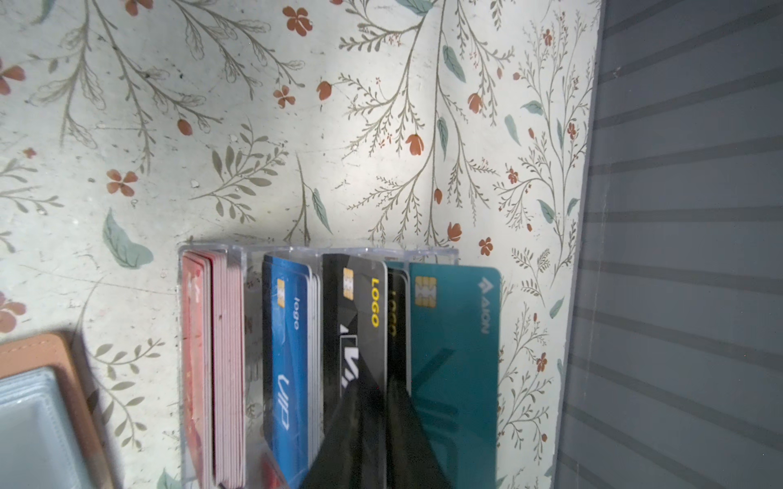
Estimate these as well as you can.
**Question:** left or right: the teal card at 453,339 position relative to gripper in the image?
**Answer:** right

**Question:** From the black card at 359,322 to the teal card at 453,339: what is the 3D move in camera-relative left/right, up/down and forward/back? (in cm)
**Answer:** right: 3.5 cm, then down: 0.8 cm, then forward: 0.7 cm

